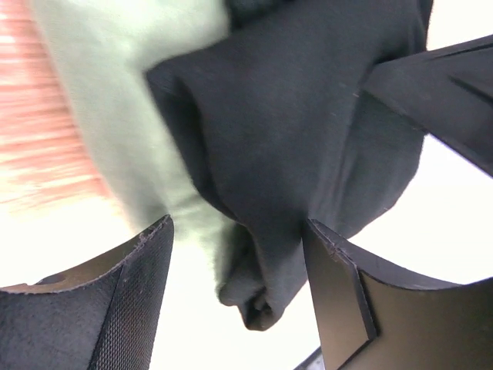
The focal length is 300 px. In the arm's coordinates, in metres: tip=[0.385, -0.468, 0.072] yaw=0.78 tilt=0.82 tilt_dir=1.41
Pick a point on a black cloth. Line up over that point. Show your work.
Black cloth: at (285, 144)
Where the gripper would land: (240, 223)
Gap right in the picture ≈ 0.015 m
Gap up in the picture ≈ 0.040 m
Picture right, in the arm's axes = (cos(yaw), sin(yaw)) = (cos(0.78), sin(0.78)) = (0.711, 0.703)
Picture up, in the arm's axes = (-sin(yaw), cos(yaw)) = (-0.703, 0.711)
Move = gap right × picture right + gap up × picture up = 0.015 × (0.711, 0.703) + 0.040 × (-0.703, 0.711) = (-0.017, 0.039) m
Goal = tip + move = (0.385, -0.468) + (-0.017, 0.039) = (0.368, -0.429) m
Distance to move = √((-0.017)² + 0.039²) = 0.043 m
Already lined up (within 0.02 m)? 0.043 ≥ 0.02, so no
